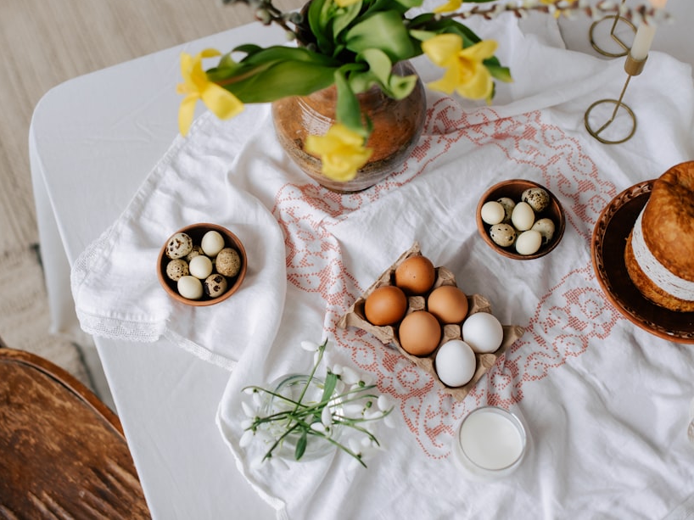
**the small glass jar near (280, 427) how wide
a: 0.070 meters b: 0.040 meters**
a

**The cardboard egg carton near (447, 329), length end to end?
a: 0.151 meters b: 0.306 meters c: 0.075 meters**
a

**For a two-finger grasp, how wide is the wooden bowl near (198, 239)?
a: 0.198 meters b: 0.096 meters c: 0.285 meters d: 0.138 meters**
b

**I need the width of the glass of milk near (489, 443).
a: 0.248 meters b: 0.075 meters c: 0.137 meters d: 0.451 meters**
b

